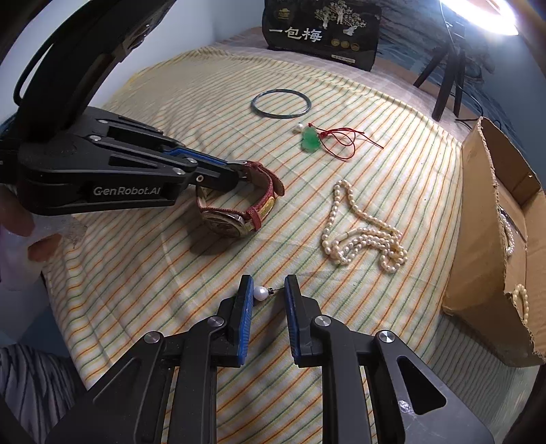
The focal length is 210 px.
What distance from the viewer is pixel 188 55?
0.329 m

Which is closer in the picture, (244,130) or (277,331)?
(277,331)

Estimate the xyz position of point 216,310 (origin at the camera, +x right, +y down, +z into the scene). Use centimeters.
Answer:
(-3.3, 5.3, 12.2)

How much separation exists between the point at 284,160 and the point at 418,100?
30.2 centimetres

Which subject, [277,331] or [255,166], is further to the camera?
[255,166]

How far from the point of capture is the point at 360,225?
0.467 ft

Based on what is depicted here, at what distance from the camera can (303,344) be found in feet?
0.230

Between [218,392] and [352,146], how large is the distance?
22.5 centimetres

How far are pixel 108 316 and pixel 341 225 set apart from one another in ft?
0.635

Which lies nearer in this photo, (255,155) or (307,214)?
(307,214)

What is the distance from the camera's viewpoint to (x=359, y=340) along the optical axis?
6.8 cm

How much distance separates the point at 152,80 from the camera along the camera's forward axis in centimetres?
28.7

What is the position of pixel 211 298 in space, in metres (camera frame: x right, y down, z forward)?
(-0.037, 0.046, 0.126)

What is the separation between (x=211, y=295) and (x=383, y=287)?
0.374ft

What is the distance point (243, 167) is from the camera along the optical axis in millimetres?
151

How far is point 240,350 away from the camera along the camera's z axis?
68mm

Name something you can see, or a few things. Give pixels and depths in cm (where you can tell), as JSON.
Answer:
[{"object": "open cardboard box", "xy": [494, 246]}, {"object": "pearl earring", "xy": [260, 292], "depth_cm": 12.1}]

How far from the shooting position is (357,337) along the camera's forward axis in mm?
70
